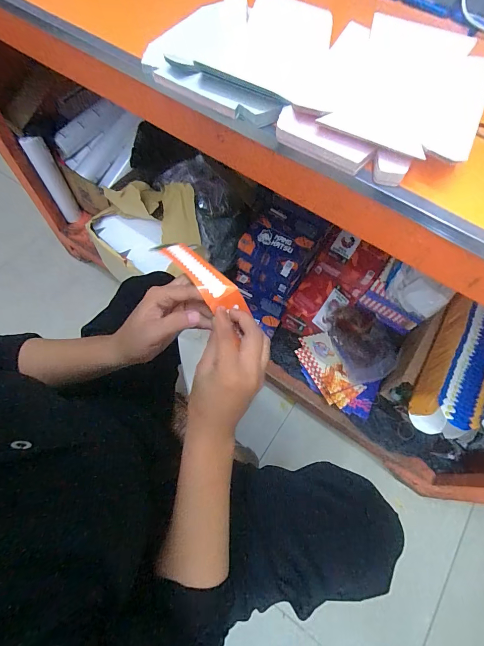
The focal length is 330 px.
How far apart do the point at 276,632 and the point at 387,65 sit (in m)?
1.281

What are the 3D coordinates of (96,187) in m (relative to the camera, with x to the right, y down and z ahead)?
(-0.462, -0.427, 1.040)

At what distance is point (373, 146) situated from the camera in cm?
31.8

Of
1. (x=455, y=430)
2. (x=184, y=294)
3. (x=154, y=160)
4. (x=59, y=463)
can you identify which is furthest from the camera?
(x=154, y=160)

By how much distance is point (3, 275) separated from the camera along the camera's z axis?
1.371m

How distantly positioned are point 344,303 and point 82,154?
95.2cm

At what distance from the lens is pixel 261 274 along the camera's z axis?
935mm

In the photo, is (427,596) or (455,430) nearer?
(455,430)

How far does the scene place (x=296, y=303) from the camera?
0.991 meters

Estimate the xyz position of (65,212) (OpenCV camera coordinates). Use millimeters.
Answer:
(-619, -386, 1151)

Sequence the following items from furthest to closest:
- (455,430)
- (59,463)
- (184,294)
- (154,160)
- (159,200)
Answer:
(154,160)
(159,200)
(455,430)
(59,463)
(184,294)

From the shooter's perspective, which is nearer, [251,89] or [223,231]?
[251,89]

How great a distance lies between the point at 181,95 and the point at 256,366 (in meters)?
0.318

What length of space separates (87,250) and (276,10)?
3.191 ft

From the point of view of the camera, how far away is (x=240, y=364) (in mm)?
297

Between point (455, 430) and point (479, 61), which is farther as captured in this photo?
point (455, 430)

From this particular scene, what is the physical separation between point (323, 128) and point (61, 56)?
403 mm

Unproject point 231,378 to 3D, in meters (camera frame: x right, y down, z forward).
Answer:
(-0.009, 0.050, 0.294)

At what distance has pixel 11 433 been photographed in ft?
1.345

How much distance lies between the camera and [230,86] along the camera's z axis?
342mm

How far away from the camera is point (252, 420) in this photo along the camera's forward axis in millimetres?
1137

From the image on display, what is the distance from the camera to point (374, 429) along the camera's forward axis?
36.39 inches

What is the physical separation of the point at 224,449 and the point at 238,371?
3.26 inches
